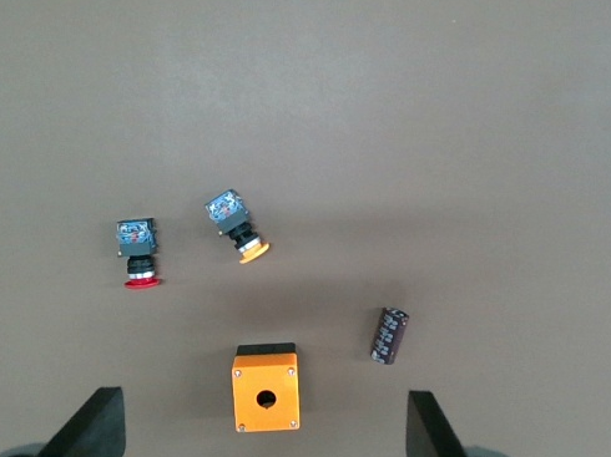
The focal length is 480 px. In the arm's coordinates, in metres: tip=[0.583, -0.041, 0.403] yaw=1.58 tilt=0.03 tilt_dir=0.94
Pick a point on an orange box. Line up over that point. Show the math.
Orange box: pixel (264, 374)
Spot straight below the gripper: (280, 232)
Gap right in the image ≈ -0.019 m
Gap up in the image ≈ -0.149 m
Image right, in the arm's axes = (cos(yaw), sin(yaw)) = (cos(1.58), sin(1.58)) = (-0.009, 1.000)
Image up, in the arm's axes = (-sin(yaw), cos(yaw)) = (-1.000, -0.009)
Move = gap right * image right + gap up * image up = -0.019 * (-0.009, 1.000) + (-0.149) * (-1.000, -0.009) = (0.149, -0.018) m
Goal = tip + move = (0.583, -0.041) + (0.149, -0.018) = (0.732, -0.059) m
Distance to move = sqrt(0.149^2 + (-0.018)^2) = 0.150 m
Lined up before moving (within 0.02 m)? 0.150 >= 0.02, so no
